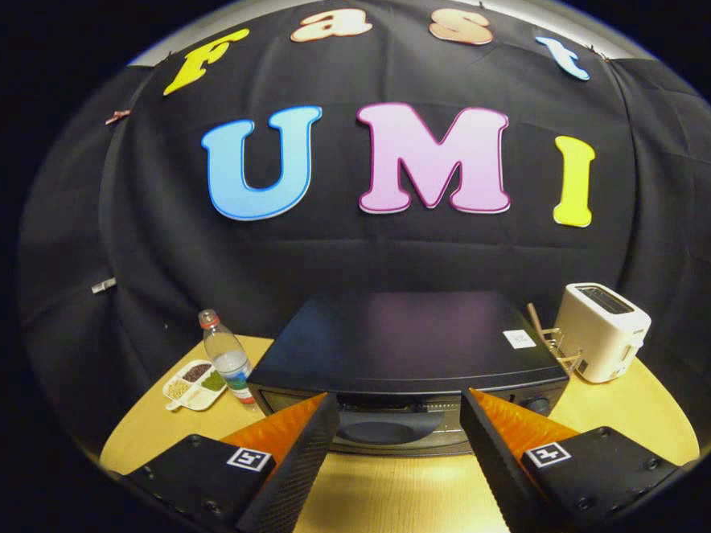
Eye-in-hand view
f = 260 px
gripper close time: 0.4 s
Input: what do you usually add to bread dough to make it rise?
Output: yeast
Input: What's the range from the camera to the white divided tray at <195, 384>? Report lengths in cm.
Output: 44.3
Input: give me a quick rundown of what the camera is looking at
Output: A wide fisheye view shows a light wood table with a dark box-shaped appliance in the middle, a bottle and a small divided tray on the left, and a toaster on the right. Behind it hangs a dark cloth with big colorful letters spelling Fast UMI. Two gripper fingers with orange inner parts and square markers reach in from the bottom.
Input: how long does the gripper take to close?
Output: 0.4 s
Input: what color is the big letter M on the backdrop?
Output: light pink-purple with a darker border
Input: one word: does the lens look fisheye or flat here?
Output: fisheye
Input: depth of the surface at <294, 120>
Report lengths in cm.
Output: 49.9
